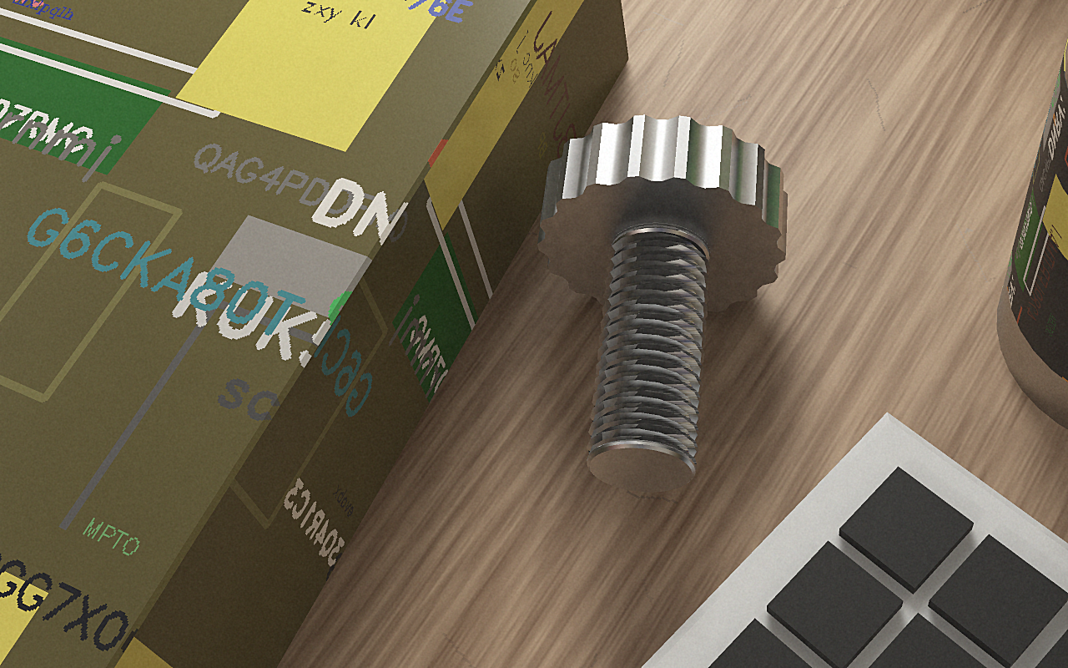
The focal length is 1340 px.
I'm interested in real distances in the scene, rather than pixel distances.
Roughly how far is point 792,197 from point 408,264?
0.300 feet

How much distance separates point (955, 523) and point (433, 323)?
105 millimetres

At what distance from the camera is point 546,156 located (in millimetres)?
291

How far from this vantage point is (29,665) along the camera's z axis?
0.205m

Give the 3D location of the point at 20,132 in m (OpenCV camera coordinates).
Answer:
(-0.101, -0.040, 0.264)

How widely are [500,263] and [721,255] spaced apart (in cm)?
5.2

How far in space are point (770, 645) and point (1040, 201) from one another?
0.285ft

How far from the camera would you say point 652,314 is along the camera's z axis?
242 millimetres

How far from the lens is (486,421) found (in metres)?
0.274

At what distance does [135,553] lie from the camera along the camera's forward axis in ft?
0.695

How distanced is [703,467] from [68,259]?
12.6cm

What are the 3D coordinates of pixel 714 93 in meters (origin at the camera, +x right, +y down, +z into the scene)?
(0.042, -0.056, 0.310)

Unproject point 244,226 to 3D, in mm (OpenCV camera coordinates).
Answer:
(-53, -19, 243)

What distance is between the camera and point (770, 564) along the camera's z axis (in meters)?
0.235

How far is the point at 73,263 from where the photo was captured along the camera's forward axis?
0.245 metres

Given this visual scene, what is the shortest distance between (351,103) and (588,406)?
0.250ft

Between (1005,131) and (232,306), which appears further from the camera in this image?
(1005,131)

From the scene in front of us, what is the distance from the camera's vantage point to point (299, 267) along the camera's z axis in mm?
236

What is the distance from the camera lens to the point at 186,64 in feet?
0.875
